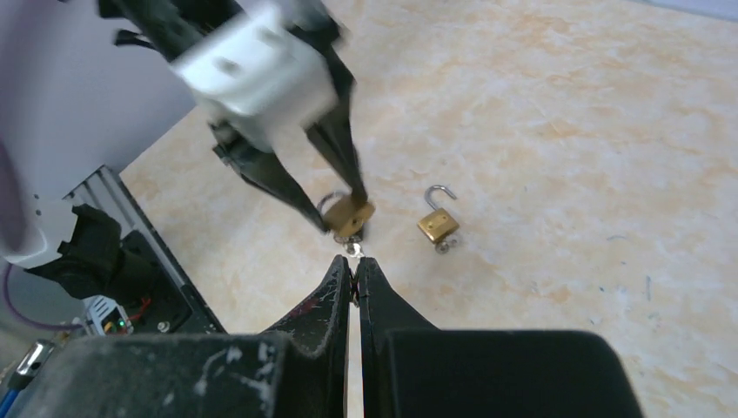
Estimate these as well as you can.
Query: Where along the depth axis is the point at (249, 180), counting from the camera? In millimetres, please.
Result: 214 mm.
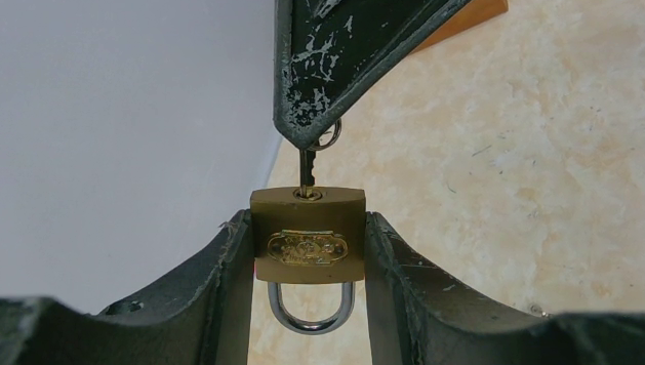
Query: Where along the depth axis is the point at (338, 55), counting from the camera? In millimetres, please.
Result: 121 mm.
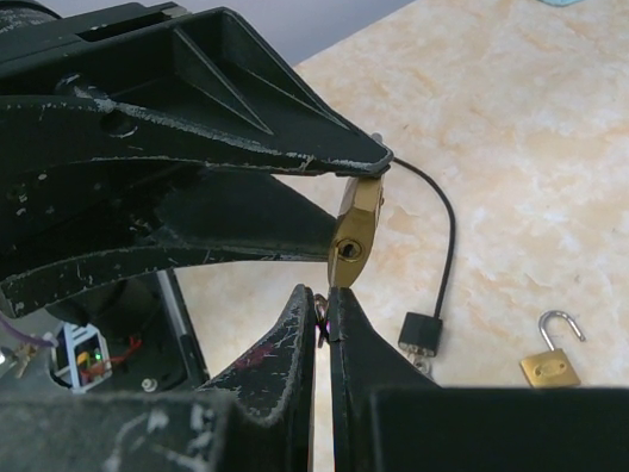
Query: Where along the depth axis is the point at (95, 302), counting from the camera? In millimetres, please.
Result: 477 mm.
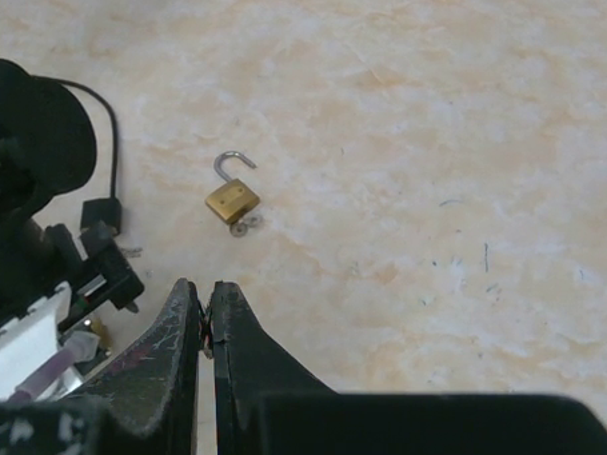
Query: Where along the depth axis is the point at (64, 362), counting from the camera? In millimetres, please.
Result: 278 mm.
